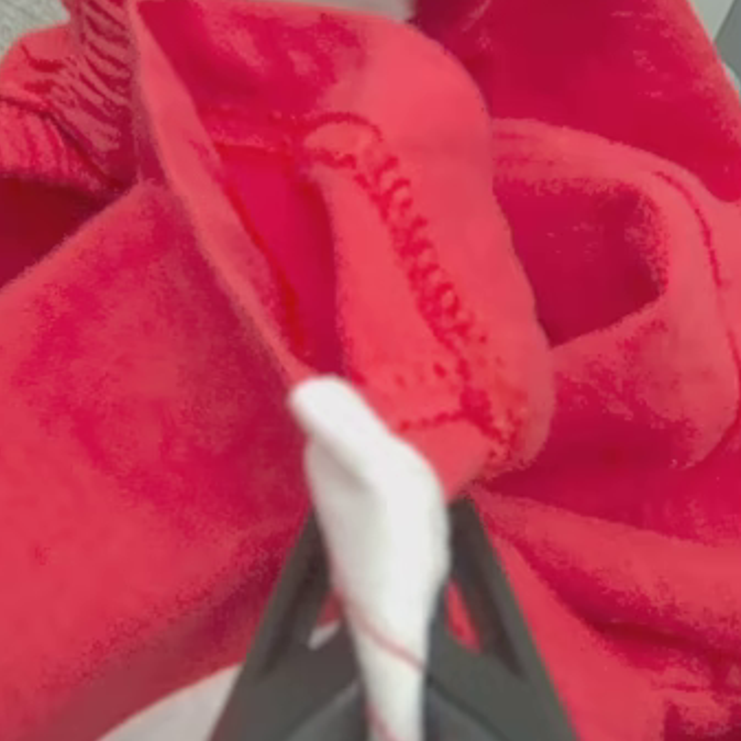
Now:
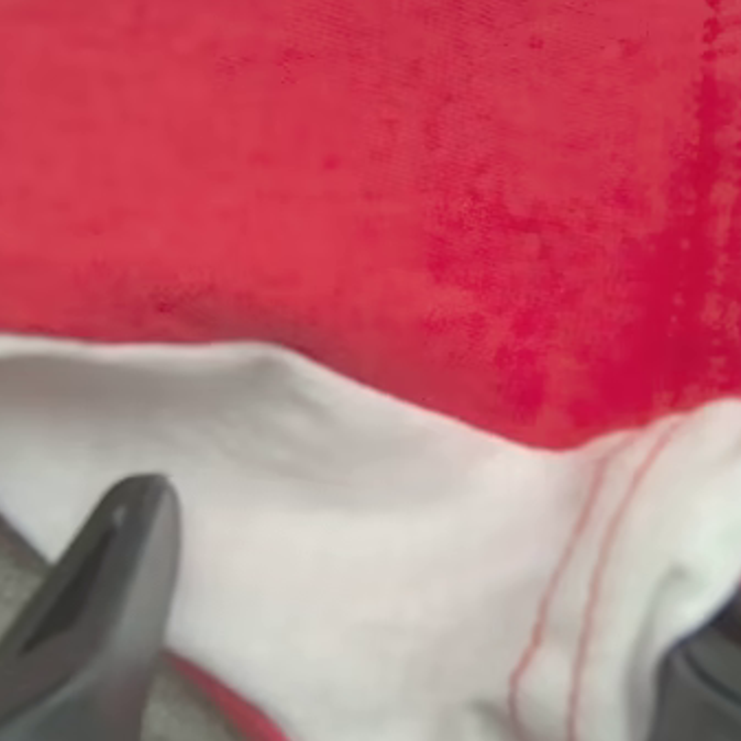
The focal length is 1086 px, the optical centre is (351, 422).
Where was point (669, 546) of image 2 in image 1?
moved
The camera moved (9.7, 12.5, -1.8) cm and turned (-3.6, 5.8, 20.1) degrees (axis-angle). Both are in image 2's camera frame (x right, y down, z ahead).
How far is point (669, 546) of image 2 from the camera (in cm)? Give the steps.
Match in image 1: it moved, so can't triangulate
Depth by eye ≈ 9.1 cm
